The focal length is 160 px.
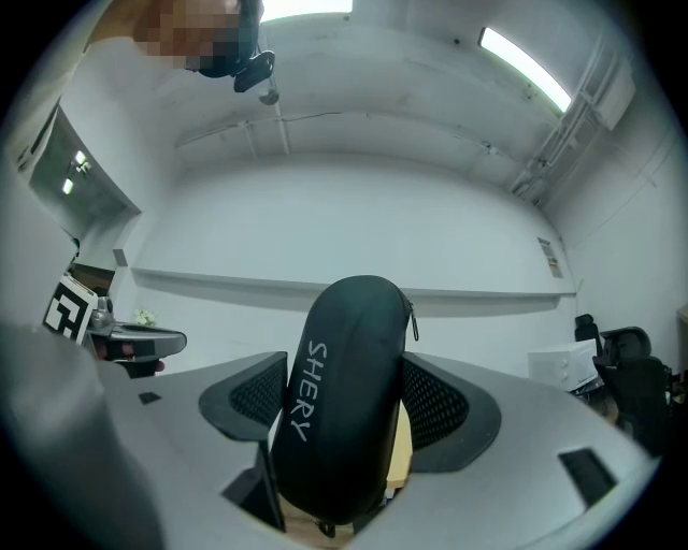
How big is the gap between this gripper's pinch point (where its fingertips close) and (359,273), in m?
0.933

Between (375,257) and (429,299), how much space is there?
0.529m

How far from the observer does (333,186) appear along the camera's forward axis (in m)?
1.413

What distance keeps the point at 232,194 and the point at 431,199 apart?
1997mm

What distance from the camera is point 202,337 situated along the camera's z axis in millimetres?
943

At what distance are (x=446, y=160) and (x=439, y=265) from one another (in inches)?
63.65

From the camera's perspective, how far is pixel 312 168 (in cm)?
154.9

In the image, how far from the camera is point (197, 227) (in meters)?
1.198

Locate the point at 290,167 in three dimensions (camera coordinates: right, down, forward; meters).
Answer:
(-0.586, -1.186, 1.558)

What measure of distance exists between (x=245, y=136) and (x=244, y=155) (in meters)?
0.251

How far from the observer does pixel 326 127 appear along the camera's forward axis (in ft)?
4.732

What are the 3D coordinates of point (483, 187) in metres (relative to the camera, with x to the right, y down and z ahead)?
(1.867, -1.163, 1.621)

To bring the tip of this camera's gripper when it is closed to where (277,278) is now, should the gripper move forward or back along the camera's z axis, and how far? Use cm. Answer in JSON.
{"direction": "forward", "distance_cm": 90.0}

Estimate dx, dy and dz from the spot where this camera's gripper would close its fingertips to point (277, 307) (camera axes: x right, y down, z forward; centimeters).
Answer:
(-45.4, 18.3, 97.0)

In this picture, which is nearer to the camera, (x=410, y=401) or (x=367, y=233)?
(x=410, y=401)

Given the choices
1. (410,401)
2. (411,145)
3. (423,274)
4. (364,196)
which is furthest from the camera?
(411,145)

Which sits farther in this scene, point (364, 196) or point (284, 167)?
point (284, 167)

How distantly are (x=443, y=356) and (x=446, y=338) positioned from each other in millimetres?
126

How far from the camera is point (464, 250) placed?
1.157m

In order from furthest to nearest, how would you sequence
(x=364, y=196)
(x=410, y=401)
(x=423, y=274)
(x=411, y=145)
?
(x=411, y=145), (x=364, y=196), (x=423, y=274), (x=410, y=401)

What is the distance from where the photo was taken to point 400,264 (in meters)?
1.072

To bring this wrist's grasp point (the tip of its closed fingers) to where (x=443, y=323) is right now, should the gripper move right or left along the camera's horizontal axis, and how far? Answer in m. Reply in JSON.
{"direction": "right", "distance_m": 0.740}

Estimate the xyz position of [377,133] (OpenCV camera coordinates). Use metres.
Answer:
(0.387, -1.601, 1.488)

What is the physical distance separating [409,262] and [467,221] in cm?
87.7

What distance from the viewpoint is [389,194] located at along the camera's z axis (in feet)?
4.547

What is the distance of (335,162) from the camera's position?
1601mm

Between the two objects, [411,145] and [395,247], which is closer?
[395,247]
